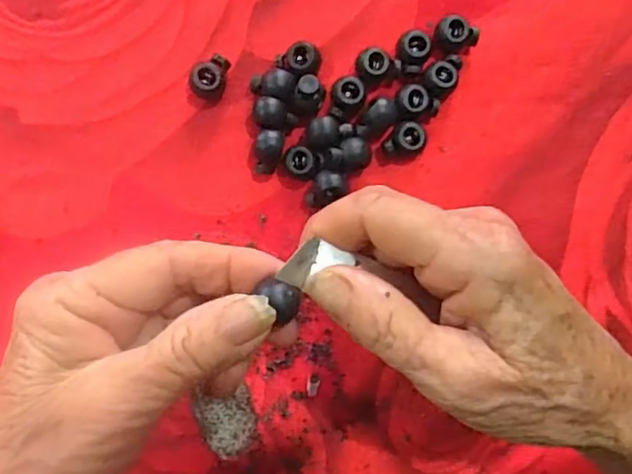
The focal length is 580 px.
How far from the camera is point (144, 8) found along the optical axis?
252 mm

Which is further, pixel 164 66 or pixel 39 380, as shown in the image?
pixel 164 66

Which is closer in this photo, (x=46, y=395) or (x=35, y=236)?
(x=46, y=395)

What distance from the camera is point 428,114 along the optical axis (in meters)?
0.25

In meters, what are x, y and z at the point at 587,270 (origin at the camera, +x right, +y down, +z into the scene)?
(0.125, 0.016, 0.267)

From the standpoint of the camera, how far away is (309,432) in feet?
0.82

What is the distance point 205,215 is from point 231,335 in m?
0.09

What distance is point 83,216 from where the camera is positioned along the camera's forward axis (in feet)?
0.81

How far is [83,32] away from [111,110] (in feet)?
0.11

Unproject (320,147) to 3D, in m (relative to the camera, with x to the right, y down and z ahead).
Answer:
(0.002, -0.038, 0.247)

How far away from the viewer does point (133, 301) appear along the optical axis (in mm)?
183

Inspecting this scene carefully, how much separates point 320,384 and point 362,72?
0.14 m

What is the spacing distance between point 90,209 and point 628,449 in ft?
0.72

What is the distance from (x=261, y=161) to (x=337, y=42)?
6.3cm

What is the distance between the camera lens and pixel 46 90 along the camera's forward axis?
0.804ft

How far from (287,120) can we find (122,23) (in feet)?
0.27

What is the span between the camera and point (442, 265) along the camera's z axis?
0.17 meters

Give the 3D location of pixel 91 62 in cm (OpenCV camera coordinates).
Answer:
(-9.6, -7.5, 24.8)

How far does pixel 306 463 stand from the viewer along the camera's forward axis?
0.25 meters

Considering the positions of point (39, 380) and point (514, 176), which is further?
point (514, 176)

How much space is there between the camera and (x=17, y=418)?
168 millimetres
